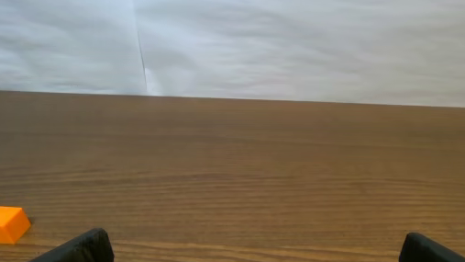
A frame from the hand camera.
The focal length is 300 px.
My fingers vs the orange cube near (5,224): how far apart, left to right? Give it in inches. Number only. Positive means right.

-9.8

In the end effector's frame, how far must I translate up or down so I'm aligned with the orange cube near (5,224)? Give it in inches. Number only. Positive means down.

4.9

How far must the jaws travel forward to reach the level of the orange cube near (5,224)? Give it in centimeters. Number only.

14.9

